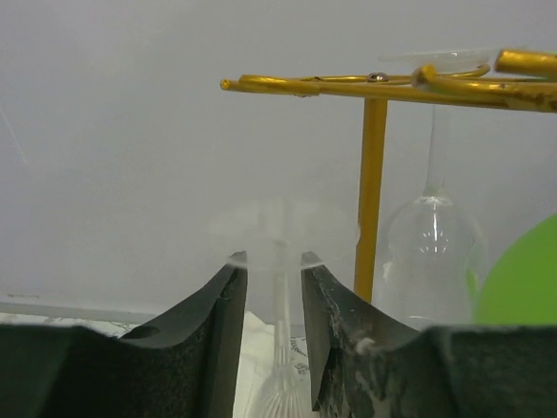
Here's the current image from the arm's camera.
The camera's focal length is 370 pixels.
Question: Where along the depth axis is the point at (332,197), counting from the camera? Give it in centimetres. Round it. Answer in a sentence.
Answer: The depth is 43 centimetres.

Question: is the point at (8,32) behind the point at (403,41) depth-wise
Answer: yep

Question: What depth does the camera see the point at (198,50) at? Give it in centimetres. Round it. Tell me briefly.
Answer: 39 centimetres from the camera.

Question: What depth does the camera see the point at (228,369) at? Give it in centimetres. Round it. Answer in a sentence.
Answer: Its depth is about 10 centimetres.

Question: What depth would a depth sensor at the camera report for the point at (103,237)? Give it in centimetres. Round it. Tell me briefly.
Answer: Somewhere near 52 centimetres.

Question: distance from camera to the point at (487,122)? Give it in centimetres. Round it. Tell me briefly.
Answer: Depth: 37 centimetres.

